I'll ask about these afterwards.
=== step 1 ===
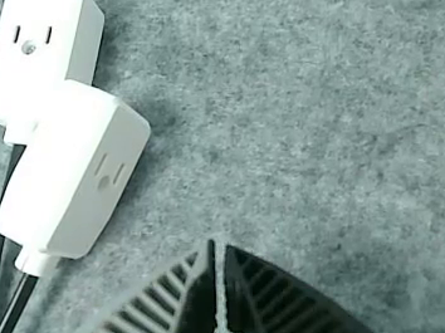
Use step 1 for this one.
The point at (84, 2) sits 199 millimeters from the camera.
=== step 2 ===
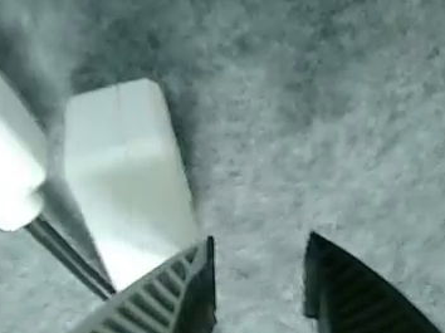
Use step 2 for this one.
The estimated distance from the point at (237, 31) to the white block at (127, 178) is 46 millimeters.
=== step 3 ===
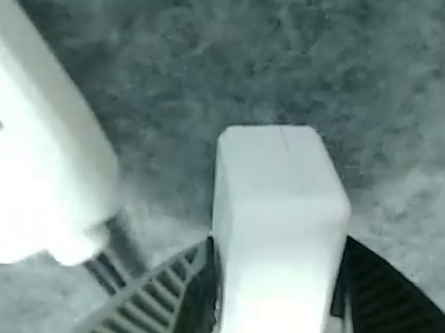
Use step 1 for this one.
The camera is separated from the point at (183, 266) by 118 millimeters.
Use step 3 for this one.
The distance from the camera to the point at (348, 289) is 105 millimeters.
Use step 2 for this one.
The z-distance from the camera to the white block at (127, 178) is 111 millimeters.
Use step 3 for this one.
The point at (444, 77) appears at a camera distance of 119 millimeters.
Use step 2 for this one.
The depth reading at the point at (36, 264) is 156 millimeters.
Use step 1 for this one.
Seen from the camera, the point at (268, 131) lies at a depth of 186 millimeters.
